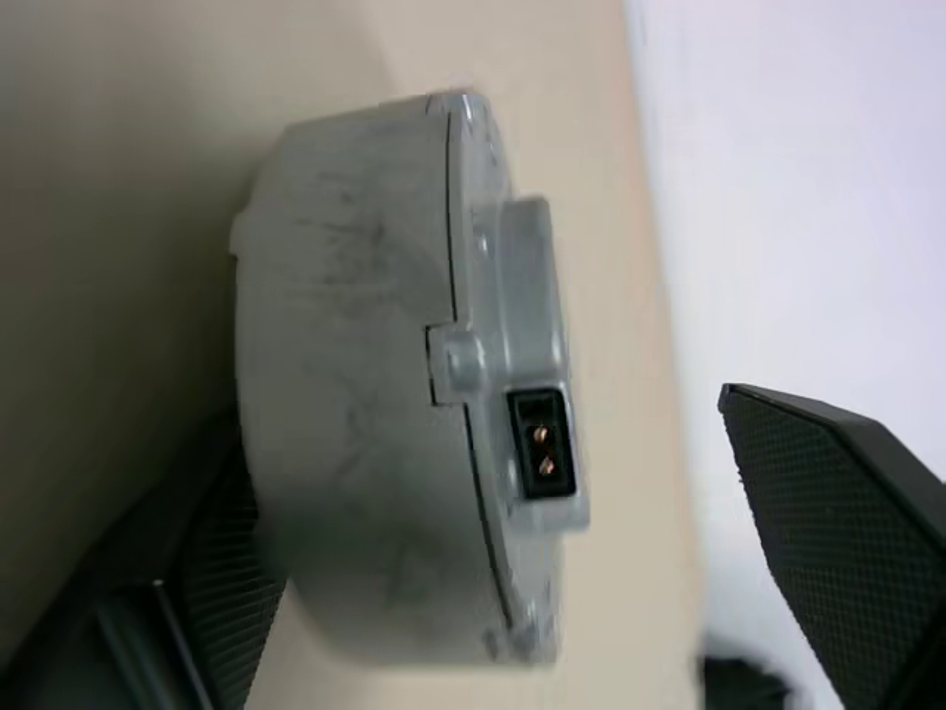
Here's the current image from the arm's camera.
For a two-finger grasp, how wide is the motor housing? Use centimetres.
4 centimetres
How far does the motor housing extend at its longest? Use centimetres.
7 centimetres
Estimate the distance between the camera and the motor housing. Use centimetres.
6 centimetres
